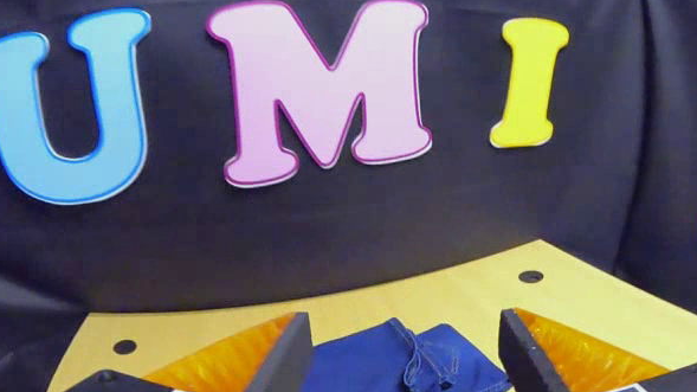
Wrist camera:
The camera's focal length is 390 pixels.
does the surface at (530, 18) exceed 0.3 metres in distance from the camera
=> yes
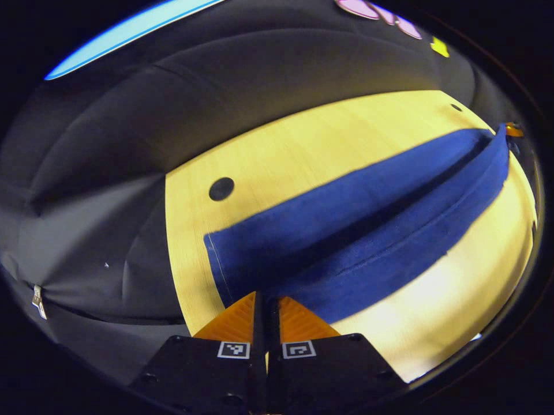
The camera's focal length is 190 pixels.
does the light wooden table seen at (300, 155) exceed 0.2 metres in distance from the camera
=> yes
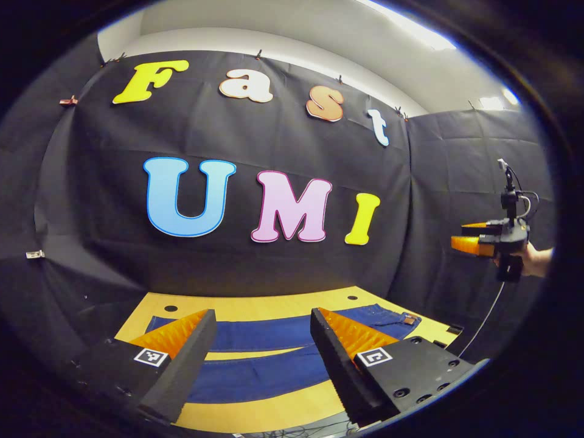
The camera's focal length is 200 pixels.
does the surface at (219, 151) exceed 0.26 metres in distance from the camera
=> yes
